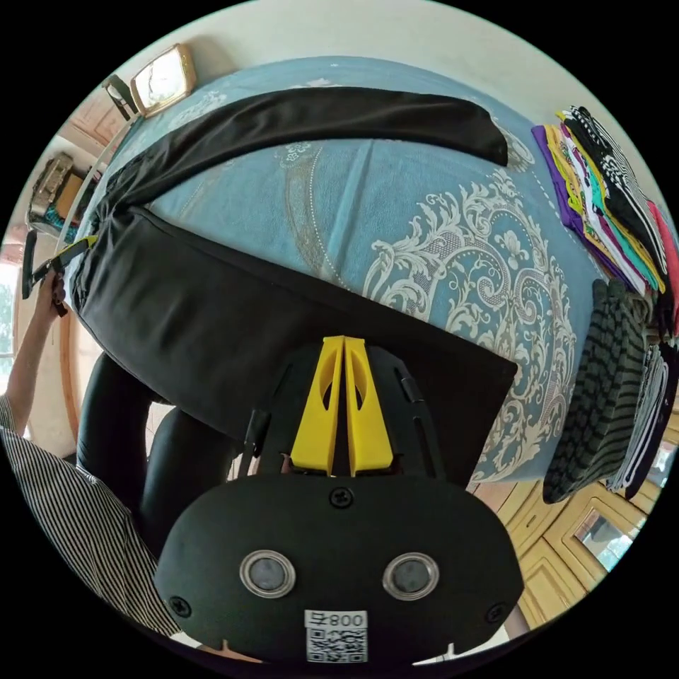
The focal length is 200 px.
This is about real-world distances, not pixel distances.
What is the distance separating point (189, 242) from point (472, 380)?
35.8 centimetres

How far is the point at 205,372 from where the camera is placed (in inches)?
7.24

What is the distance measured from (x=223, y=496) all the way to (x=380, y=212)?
0.24 m

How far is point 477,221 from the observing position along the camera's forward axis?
0.17 m

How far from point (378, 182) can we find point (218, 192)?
206 mm

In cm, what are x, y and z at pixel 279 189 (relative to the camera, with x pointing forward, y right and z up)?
(18.3, -7.2, 18.2)

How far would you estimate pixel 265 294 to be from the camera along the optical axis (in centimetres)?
17.9

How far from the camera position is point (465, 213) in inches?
6.78

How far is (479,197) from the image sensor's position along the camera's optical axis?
169 millimetres

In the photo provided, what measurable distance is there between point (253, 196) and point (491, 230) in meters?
0.29

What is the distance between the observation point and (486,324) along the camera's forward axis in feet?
0.58

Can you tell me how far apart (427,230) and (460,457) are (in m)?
0.25

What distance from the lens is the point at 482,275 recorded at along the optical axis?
0.18m

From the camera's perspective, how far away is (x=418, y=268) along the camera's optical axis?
0.587ft

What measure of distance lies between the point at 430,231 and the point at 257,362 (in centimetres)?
22.2

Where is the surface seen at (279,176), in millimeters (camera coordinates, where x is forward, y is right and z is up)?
(182, -74, 206)

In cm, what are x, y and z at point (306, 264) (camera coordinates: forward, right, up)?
(18.3, -3.3, 7.9)

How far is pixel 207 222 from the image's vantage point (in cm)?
18.7
